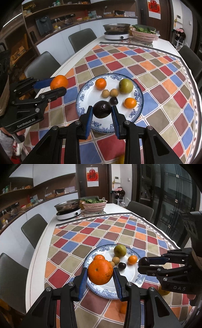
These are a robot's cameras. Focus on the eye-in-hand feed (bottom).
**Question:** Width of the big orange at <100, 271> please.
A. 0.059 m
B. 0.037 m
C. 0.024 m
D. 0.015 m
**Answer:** B

